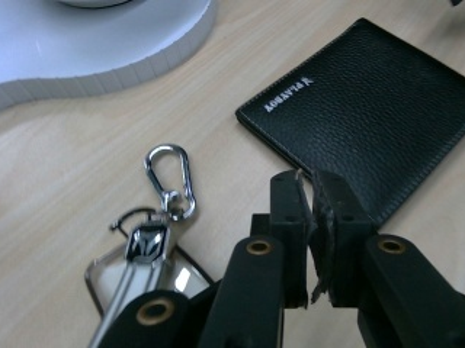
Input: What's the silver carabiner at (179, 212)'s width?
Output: 1.7 centimeters
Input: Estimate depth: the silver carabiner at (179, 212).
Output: 14.7 centimeters
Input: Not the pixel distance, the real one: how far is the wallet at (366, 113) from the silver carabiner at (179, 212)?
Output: 10.7 centimeters
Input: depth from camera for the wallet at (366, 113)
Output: 16.7 centimeters
